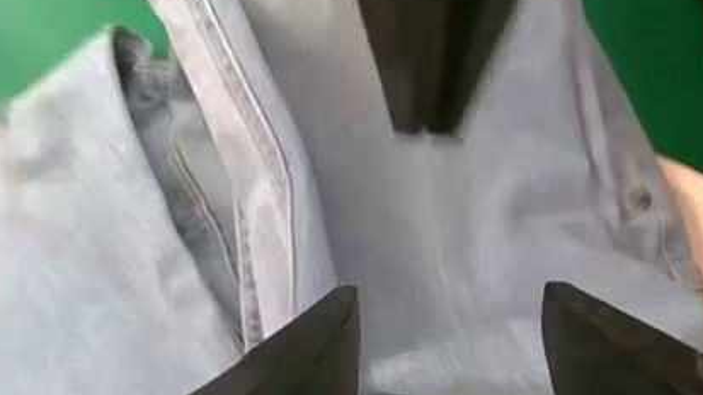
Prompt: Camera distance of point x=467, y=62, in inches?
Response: approx. 5.6 inches

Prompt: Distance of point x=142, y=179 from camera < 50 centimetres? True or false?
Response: true

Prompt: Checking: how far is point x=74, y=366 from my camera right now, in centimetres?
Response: approx. 29.5 centimetres

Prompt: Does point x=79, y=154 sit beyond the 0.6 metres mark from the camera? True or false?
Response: false

